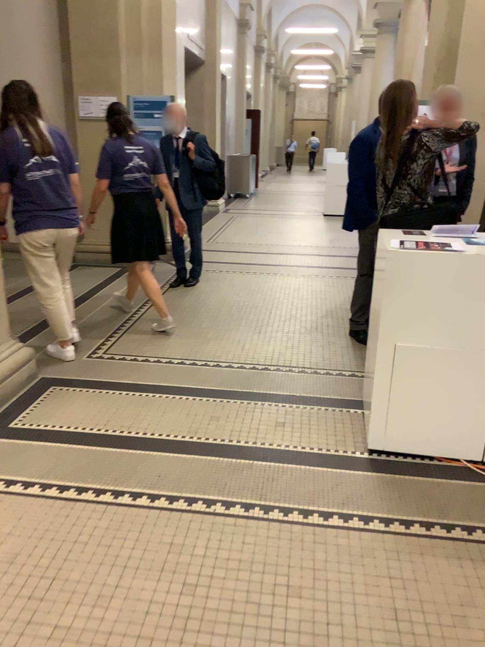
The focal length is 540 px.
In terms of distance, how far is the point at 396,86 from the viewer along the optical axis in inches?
119

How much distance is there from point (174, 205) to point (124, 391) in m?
1.71

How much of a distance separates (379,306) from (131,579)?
147 centimetres

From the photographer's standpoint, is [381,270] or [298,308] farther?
[298,308]

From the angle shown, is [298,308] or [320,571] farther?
[298,308]

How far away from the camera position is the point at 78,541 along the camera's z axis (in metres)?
1.99

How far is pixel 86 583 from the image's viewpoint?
71.0 inches

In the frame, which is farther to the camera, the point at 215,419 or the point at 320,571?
the point at 215,419

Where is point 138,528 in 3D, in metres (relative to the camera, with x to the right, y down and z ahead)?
(-0.39, 0.81, 2.05)

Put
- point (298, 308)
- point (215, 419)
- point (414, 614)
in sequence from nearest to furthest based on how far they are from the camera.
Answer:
point (414, 614) < point (215, 419) < point (298, 308)

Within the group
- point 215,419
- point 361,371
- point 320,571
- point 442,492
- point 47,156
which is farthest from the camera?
point 361,371

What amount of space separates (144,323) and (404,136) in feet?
7.74

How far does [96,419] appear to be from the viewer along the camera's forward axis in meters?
2.82

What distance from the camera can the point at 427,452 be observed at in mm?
2549

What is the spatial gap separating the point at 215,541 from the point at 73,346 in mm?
2067

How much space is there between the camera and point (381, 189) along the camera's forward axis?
126 inches

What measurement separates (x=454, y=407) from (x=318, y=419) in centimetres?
73

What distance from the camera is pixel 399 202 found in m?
3.13

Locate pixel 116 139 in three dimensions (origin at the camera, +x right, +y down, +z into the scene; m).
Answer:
(-0.88, -1.25, 3.77)

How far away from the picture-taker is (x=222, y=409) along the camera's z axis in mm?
2975

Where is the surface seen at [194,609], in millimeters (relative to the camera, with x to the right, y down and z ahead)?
(-150, 936, 1715)

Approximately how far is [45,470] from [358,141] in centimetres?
289

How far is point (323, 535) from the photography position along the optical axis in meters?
2.02
